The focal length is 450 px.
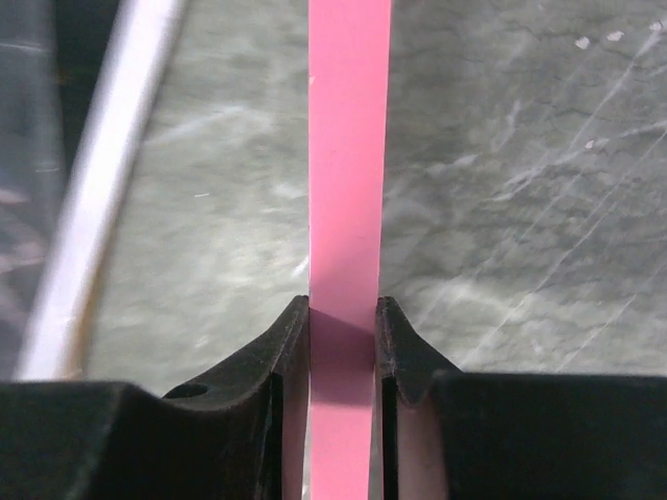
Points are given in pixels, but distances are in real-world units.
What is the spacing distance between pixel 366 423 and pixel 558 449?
4.70 inches

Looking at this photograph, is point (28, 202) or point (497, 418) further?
point (28, 202)

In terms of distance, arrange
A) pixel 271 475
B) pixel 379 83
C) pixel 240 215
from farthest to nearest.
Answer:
pixel 240 215 > pixel 379 83 > pixel 271 475

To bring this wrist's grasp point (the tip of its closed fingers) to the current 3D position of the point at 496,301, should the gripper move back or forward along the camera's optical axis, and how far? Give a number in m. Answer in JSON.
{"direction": "forward", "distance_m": 0.035}

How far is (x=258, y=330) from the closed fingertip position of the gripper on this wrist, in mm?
69

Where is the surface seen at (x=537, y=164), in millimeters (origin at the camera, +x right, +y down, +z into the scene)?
(77, -32, 165)

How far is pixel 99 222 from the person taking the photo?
0.19m

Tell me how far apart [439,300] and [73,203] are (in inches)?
6.16

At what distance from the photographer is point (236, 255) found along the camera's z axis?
0.19 m

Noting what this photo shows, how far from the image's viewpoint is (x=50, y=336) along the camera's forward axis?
215mm

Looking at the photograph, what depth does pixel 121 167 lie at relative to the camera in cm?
18.5

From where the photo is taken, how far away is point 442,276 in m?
0.18

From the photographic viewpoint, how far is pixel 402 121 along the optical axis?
0.17 m

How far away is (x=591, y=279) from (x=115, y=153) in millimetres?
197

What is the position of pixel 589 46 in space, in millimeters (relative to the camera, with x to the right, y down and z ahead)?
(89, -71, 149)

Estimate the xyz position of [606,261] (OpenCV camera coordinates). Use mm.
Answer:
(109, 5, 173)

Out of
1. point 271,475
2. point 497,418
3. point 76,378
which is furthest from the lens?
point 76,378

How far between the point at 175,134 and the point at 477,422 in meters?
0.17

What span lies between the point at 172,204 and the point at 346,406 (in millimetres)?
109

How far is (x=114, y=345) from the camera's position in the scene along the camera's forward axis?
0.22 metres

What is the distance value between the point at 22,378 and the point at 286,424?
194mm

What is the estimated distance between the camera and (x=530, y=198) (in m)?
0.17

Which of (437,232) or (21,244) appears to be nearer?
(437,232)

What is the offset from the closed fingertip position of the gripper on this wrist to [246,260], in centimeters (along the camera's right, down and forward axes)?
(-4.1, -1.3, 4.4)

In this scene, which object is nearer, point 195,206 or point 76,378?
point 195,206

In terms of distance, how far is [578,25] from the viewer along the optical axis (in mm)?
148

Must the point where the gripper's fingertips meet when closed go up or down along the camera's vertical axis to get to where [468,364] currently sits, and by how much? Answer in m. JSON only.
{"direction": "down", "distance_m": 0.032}
